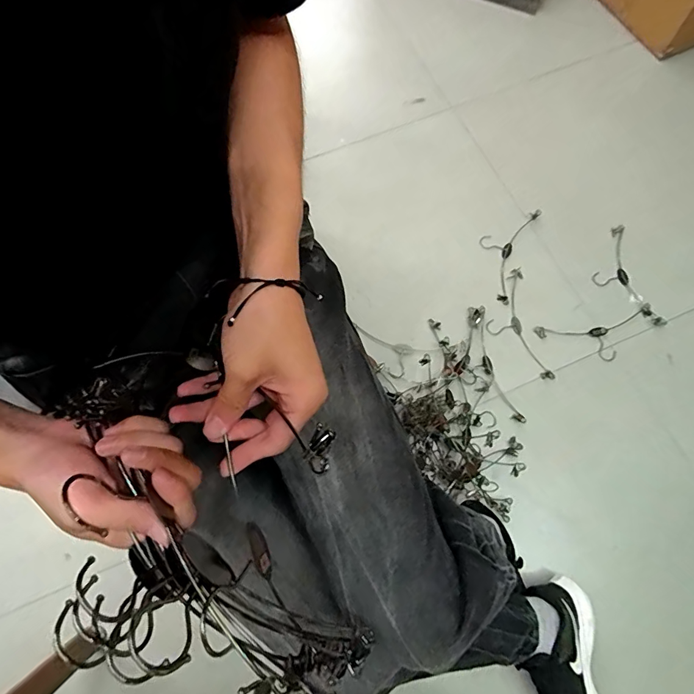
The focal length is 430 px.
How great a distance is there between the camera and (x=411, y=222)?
1.045 metres

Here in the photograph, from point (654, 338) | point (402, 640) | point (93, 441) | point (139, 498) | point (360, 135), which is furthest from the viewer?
point (360, 135)

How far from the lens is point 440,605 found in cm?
35.4

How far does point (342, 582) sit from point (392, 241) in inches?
31.69

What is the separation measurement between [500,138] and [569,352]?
59.8cm

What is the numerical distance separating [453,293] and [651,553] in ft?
2.173

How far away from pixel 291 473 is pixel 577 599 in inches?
26.52

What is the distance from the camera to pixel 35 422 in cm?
31.6

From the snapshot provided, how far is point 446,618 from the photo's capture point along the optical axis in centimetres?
35.1

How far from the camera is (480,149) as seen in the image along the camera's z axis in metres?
1.149

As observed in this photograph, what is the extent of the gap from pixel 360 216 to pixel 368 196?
6.0 centimetres

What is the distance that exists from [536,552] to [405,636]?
621 millimetres

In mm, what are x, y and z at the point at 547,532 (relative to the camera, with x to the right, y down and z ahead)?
(398, 369, 856)

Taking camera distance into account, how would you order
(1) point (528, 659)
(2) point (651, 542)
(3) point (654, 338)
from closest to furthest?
(1) point (528, 659)
(2) point (651, 542)
(3) point (654, 338)

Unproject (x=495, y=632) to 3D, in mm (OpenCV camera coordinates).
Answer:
(217, 417, 628)

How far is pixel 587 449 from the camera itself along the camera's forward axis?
895 millimetres

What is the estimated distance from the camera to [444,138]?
3.757ft

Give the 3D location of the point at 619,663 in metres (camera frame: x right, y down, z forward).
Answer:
(0.506, 0.588, 0.800)

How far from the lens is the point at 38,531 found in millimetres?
977

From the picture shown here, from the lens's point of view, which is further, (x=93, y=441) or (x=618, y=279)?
(x=618, y=279)

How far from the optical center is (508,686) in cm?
77.5

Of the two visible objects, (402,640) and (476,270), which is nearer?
(402,640)

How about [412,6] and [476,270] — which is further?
[412,6]
